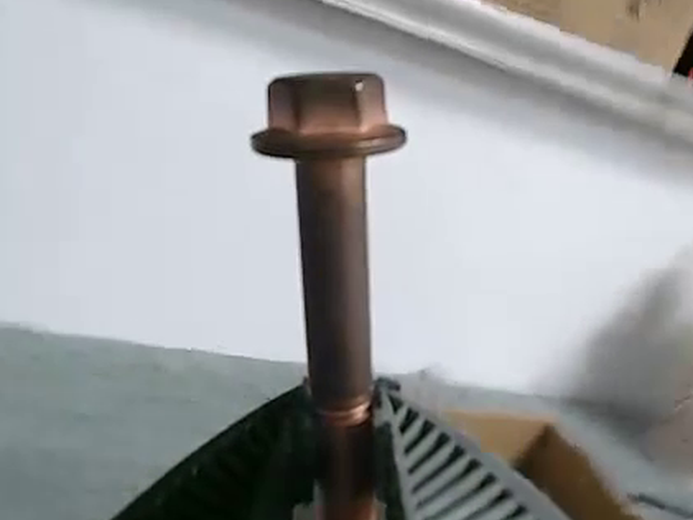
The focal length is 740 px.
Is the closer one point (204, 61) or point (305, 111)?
point (305, 111)

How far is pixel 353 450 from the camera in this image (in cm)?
12.2

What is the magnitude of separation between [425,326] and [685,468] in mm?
228

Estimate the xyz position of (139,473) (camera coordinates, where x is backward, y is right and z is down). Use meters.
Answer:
(-0.376, -0.106, 0.109)

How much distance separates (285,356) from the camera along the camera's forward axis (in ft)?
1.716

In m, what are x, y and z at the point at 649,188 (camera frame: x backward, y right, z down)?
(-0.593, 0.241, -0.057)

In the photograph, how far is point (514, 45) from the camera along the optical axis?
0.491m

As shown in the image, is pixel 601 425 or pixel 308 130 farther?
pixel 601 425

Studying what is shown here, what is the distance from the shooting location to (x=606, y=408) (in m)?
0.655

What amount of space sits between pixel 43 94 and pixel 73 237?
8.3 centimetres

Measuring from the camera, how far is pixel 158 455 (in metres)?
0.396

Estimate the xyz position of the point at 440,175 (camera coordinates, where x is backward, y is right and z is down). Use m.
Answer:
(-0.521, 0.066, -0.059)

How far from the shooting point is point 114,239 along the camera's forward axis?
452 millimetres

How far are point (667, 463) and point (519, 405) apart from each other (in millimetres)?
120

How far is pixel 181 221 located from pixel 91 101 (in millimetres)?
87

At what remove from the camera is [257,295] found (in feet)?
1.635

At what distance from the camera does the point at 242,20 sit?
441mm

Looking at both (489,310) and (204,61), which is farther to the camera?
(489,310)

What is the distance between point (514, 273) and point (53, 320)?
1.088ft

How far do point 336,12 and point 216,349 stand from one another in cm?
22.9

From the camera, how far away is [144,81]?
431 mm

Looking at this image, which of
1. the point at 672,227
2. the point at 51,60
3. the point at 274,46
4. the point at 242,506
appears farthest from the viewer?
the point at 672,227

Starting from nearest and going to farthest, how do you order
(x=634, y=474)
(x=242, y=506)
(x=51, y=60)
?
(x=242, y=506) → (x=51, y=60) → (x=634, y=474)
